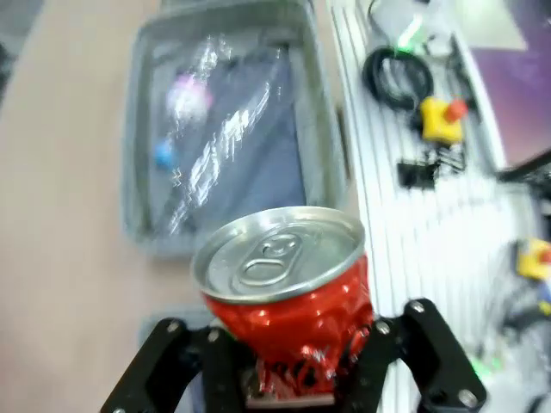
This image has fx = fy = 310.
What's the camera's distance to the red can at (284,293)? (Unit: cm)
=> 9.7
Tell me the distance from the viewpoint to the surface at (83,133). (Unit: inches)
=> 15.2
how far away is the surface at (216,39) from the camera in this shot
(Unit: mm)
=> 393
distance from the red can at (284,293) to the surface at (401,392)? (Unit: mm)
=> 544
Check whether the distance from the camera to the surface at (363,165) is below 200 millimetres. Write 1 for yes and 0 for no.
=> 0
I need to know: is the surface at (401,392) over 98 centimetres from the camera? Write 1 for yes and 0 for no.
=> 0
